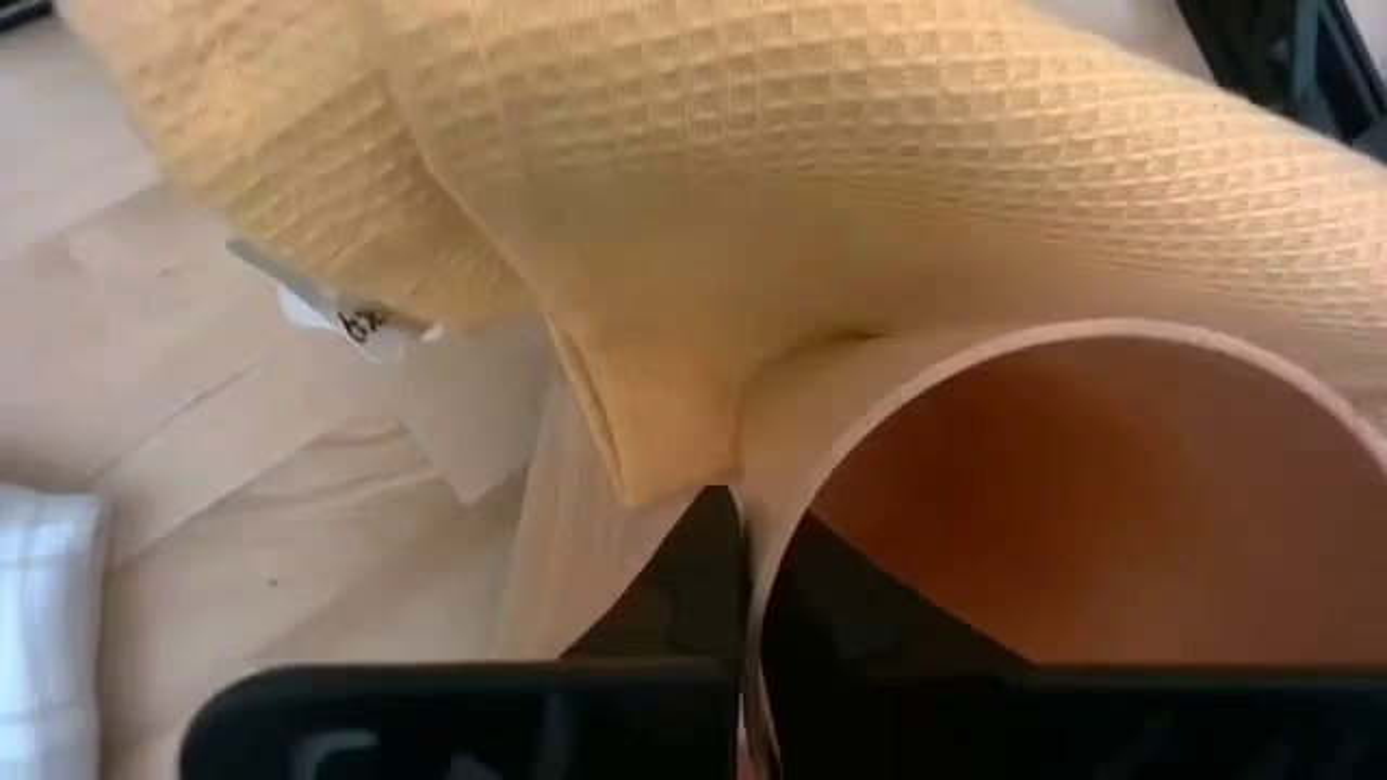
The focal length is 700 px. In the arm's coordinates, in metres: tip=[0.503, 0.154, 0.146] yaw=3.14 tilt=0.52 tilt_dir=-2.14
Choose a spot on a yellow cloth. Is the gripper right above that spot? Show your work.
Yellow cloth: at (759, 176)
Going straight down, the gripper lands at: (617, 480)
Error right in the picture ~ -0.008 m (measured in the arm's xy plane; from this camera angle, the point appears right of the landing spot)
Error up in the picture ~ 0.043 m
Picture right, in the arm's axes = (cos(yaw), sin(yaw)) = (cos(3.14), sin(3.14)) = (-1.000, 0.002)
Picture up, in the arm's axes = (-sin(yaw), cos(yaw)) = (-0.002, -1.000)
Move = error right * picture right + error up * picture up = -0.008 * (-1.000, 0.002) + 0.043 * (-0.002, -1.000) = (0.008, -0.043) m
Goal = tip + move = (0.503, 0.154) + (0.008, -0.043) = (0.511, 0.111) m
Distance to move = sqrt(0.008**2 + (-0.043)**2) = 0.044 m
Lined up (within 0.02 m)? 0.044 >= 0.02, so no
